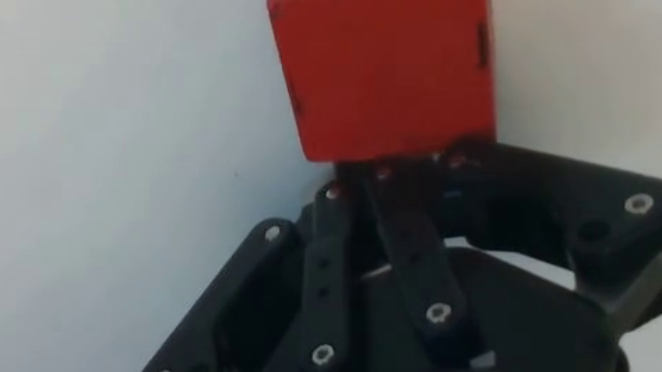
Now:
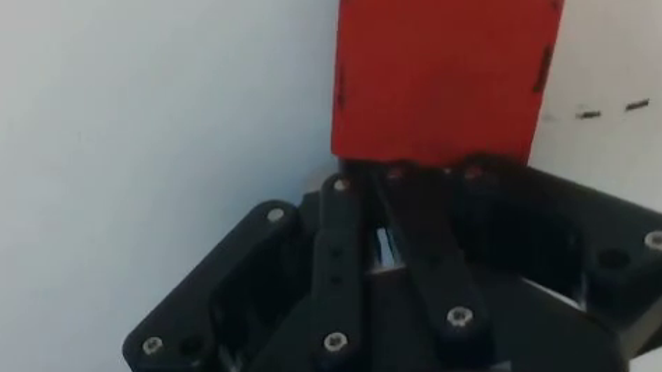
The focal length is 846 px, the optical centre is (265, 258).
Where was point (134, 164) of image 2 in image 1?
out of view
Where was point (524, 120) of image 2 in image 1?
moved
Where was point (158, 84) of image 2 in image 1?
out of view
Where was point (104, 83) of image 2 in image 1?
out of view
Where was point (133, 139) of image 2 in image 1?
out of view
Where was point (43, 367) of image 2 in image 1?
out of view
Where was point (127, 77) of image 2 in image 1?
out of view
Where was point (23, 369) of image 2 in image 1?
out of view
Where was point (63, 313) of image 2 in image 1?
out of view
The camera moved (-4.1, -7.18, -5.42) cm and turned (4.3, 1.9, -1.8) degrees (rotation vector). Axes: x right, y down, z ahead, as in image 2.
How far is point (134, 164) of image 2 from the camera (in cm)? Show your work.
Match in image 1: out of view, so can't triangulate
Estimated depth ≈ 30.2 cm
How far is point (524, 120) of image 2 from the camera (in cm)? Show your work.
Match in image 1: it moved, so can't triangulate
Estimated depth ≈ 19.9 cm
